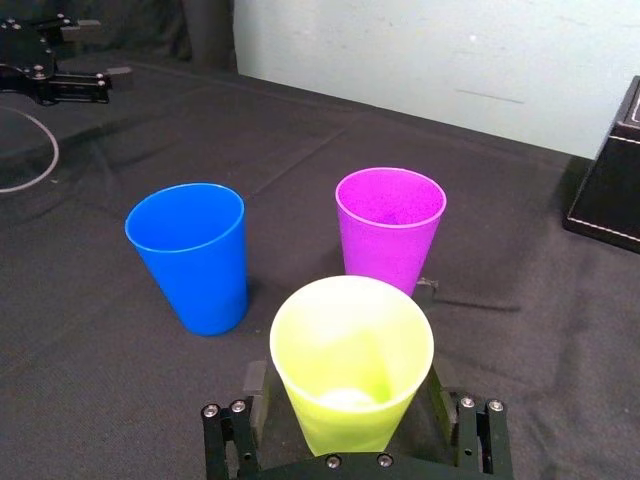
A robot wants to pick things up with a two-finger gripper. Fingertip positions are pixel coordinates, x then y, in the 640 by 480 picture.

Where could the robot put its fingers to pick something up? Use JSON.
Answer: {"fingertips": [[121, 273], [265, 234]]}

